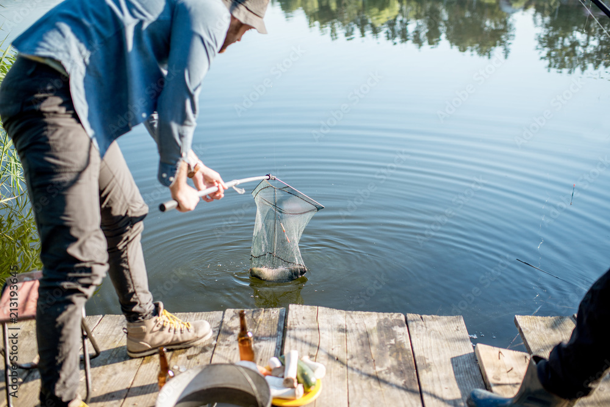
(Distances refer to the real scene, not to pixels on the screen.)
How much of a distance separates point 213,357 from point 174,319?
0.98 feet

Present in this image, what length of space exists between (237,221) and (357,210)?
4.59 ft

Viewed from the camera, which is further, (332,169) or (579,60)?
(579,60)

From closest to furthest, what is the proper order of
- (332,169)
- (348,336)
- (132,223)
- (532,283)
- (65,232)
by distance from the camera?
1. (65,232)
2. (132,223)
3. (348,336)
4. (532,283)
5. (332,169)

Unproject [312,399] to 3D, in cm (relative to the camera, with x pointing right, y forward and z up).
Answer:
(3, 219, -87)

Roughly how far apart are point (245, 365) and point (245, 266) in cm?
251

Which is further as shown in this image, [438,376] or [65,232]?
[438,376]

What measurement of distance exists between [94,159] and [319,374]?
1359 mm

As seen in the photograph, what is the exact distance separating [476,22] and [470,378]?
16108mm

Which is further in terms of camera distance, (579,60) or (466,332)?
(579,60)

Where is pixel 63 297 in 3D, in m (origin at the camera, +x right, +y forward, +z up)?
(-0.90, 1.85, -0.35)

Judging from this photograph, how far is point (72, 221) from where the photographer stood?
5.97ft

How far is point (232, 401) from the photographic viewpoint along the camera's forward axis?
210 centimetres

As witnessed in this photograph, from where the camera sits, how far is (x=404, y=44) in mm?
14117

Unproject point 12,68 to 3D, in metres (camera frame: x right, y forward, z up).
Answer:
(-1.10, 1.84, 0.50)

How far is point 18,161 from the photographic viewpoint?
14.9 ft

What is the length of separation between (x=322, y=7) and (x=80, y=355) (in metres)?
19.1

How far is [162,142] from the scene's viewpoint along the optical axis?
1.91m

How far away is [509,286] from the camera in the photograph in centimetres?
442

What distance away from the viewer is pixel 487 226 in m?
5.38

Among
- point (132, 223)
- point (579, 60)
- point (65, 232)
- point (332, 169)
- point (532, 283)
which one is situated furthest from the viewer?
point (579, 60)

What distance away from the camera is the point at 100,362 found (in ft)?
8.32

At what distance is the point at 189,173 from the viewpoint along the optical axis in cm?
261
